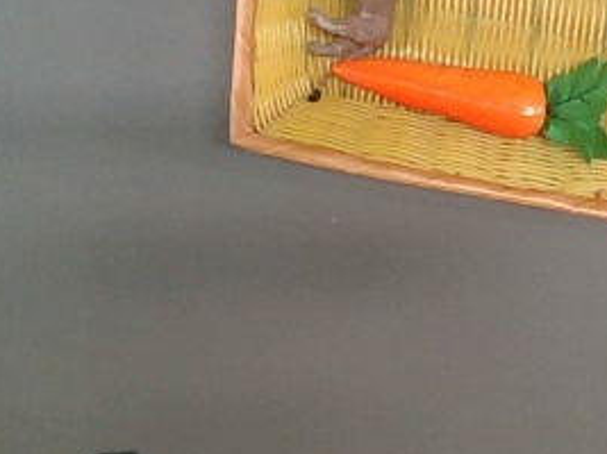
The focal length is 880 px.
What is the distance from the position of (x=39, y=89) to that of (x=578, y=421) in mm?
444

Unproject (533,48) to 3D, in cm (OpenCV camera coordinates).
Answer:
(15.2, -11.9, 56.5)

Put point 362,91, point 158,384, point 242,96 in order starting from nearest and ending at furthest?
point 242,96
point 362,91
point 158,384

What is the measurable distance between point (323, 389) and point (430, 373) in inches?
3.07

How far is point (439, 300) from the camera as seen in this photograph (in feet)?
2.035

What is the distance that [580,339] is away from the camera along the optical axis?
60.7 cm

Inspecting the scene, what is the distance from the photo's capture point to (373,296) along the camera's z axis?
0.629m

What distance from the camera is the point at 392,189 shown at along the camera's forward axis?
0.607 m

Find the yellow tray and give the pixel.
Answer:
(528, 189)

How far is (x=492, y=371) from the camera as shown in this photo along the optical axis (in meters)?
0.625

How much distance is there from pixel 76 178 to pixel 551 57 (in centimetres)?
34.0

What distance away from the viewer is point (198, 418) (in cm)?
67.7

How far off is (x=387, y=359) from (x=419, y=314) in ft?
0.134

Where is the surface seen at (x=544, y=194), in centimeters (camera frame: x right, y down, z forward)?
(15.0, -2.0, 53.5)

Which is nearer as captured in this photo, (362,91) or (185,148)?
(362,91)

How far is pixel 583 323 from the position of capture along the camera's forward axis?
23.79 inches

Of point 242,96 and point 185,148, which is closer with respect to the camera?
point 242,96

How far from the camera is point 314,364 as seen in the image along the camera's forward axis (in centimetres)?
65.0
